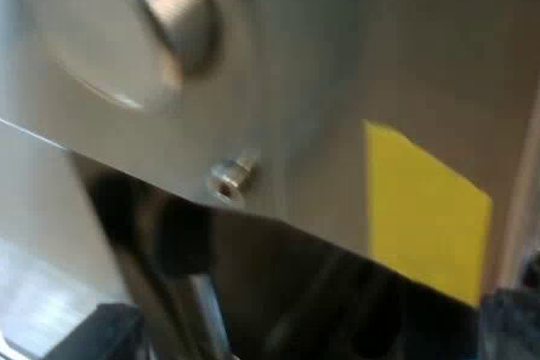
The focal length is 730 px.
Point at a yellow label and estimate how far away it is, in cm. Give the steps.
Position in the image: (430, 218)
Edges: (368, 206), (488, 221)
Apparent size = sqrt((488 - 368)**2 + (221 - 206)**2) = 121 px
Actual size ~ 2.6 cm
Depth = focal length * actual size / apparent size = 730 * 2.6 / 121 = 15.7 cm
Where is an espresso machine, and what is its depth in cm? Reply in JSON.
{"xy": [289, 119], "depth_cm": 15.3}
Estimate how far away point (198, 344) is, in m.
0.285
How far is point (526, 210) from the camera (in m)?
0.138
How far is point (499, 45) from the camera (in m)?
0.115
